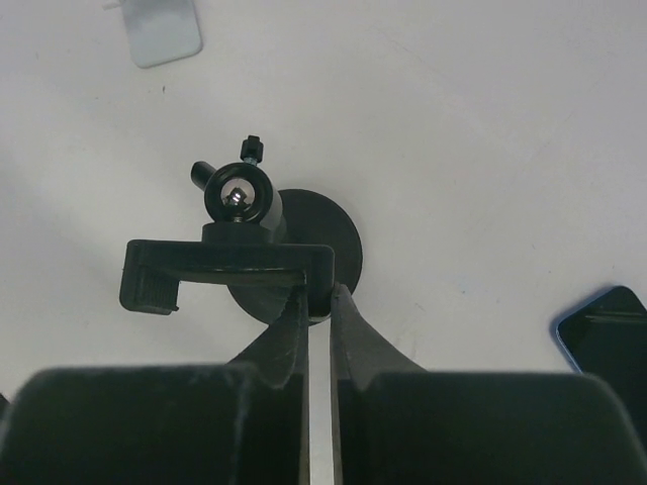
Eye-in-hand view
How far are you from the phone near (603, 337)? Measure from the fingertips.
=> Estimated at 26.5 cm.
